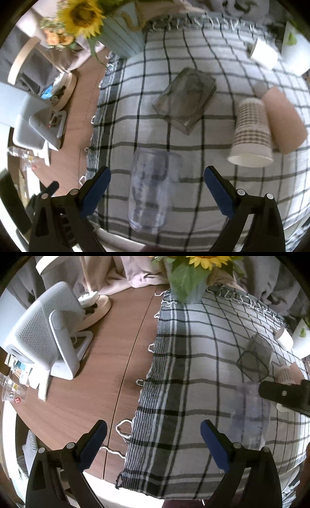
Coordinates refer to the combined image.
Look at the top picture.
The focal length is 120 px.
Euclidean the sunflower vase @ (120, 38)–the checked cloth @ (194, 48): 0.188 m.
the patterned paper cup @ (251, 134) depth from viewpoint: 0.115 m.
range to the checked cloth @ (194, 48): 0.240 m.
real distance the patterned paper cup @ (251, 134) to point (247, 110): 0.041 m.
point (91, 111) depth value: 0.290 m.
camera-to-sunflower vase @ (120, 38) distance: 0.219 m.
